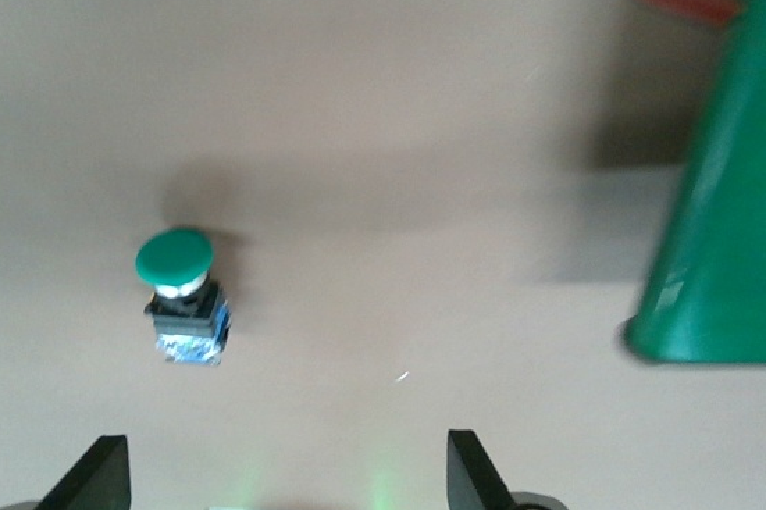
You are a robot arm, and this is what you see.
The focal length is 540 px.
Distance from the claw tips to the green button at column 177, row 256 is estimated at 5.3 in.
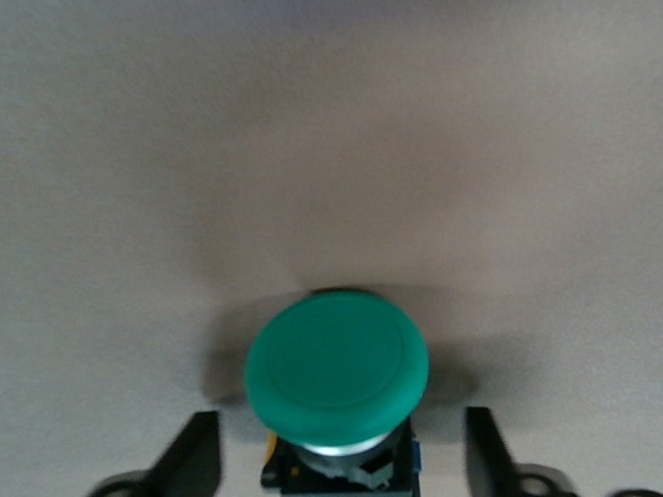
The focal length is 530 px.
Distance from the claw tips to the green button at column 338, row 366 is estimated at 2.5 in.
